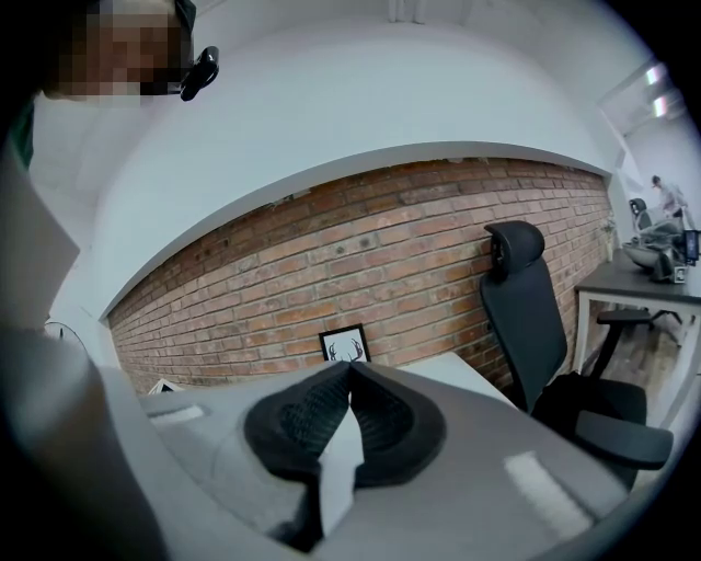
Q: Compute the depth of the surface at column 375, row 267 in camera coordinates. Tell me briefly.
A: Around 54.1 cm.
Q: The surface at column 238, row 365 or the surface at column 497, row 319, which one's closer? Tell me briefly.
A: The surface at column 497, row 319, I think.
Q: What depth does the camera see the surface at column 389, row 407 at? Tell me briefly.
A: Approximately 6.7 cm.
Q: Would the surface at column 280, row 339 be more than 30 cm from the camera in this shot? True or false?
A: true
